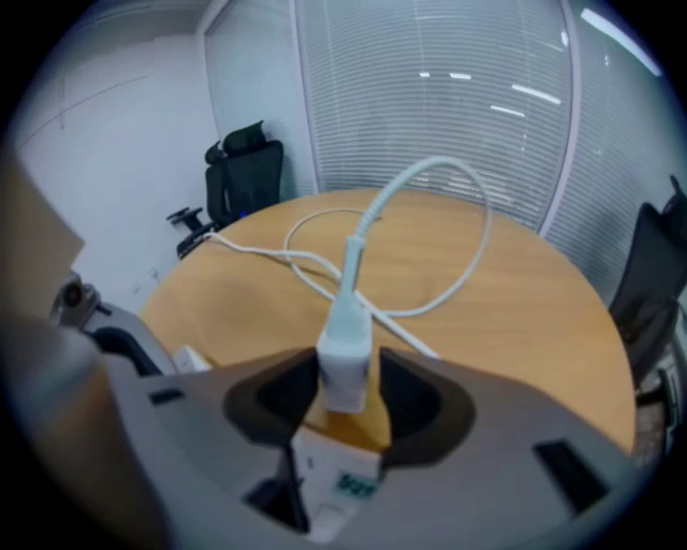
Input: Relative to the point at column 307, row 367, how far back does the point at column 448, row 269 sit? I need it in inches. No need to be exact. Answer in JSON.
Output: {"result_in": 5}
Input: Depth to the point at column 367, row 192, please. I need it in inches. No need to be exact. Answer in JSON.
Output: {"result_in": 23}
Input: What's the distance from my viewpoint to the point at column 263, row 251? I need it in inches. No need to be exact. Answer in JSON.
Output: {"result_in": 11}
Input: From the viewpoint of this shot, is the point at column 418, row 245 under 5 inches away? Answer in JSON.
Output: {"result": false}
